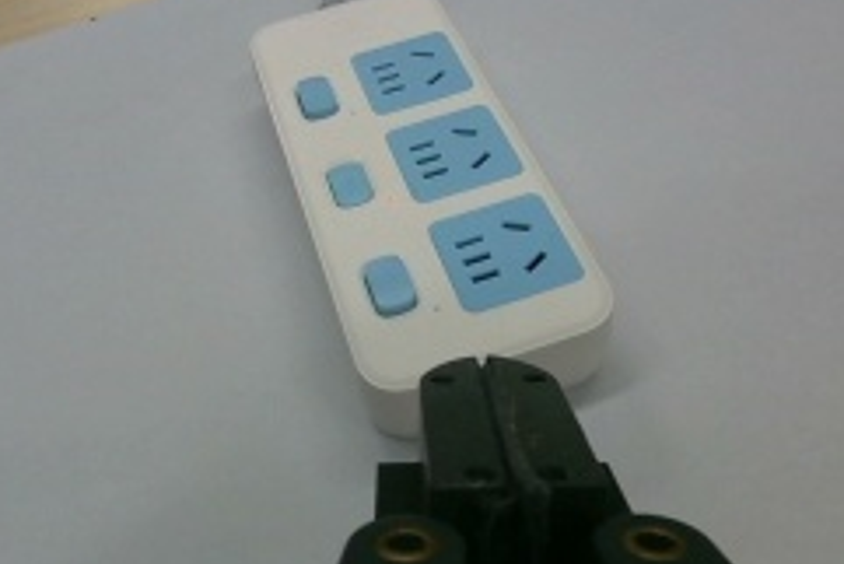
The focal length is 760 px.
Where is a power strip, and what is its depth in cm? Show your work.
Location: (453, 253)
Opposite edges: (313, 241), (536, 166)
Apparent span = √((536 - 313)² + (241 - 166)²) = 235 px
Physical span ≈ 6.9 cm
Depth = focal length × physical span / apparent span = 760 × 6.9 / 235 = 22.3 cm
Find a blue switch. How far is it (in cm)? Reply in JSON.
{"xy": [386, 274], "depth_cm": 20.8}
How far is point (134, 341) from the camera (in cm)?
24.2
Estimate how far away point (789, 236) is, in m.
0.24
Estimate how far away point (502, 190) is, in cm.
22.2
